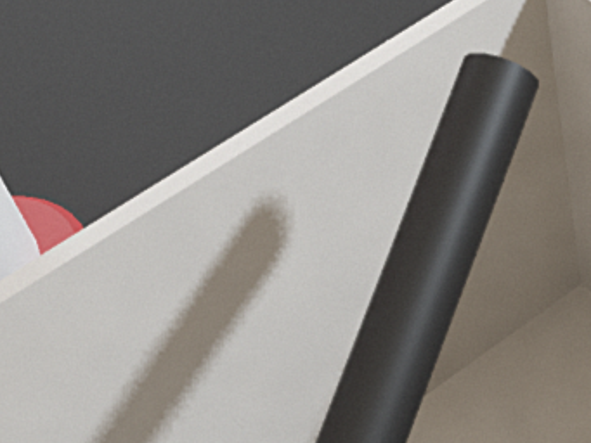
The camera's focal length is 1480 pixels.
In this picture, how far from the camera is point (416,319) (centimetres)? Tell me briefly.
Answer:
I'd say 37.5 centimetres.
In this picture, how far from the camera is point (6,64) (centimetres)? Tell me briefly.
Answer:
I'd say 76.6 centimetres.
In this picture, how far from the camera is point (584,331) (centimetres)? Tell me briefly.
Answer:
I'd say 57.5 centimetres.
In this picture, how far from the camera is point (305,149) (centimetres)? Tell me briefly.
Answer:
I'd say 45.7 centimetres.
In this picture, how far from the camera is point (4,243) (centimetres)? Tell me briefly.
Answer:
I'd say 59.1 centimetres.
